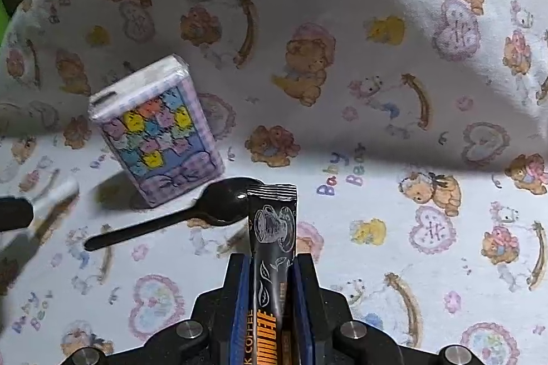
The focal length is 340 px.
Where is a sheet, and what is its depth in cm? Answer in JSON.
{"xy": [439, 24], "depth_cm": 12.7}
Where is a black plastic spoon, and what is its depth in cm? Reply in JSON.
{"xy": [181, 220], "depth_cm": 19.0}
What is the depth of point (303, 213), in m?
0.18
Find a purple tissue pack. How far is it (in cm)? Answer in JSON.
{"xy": [157, 136], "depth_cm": 16.6}
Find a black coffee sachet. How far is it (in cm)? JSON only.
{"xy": [272, 291], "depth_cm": 10.8}
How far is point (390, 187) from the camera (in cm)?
18.4
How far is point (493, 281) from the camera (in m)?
0.14
